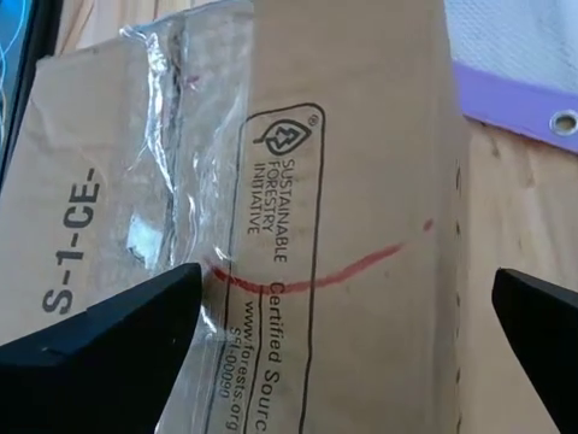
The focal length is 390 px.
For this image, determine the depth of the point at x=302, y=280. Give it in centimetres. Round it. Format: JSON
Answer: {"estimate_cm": 9}
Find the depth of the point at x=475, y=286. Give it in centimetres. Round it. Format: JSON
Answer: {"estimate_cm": 19}
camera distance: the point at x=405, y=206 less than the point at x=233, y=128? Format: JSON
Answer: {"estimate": true}
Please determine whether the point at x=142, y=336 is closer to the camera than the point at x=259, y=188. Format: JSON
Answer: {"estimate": true}
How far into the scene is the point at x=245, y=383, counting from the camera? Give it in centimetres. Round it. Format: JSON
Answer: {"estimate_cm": 9}
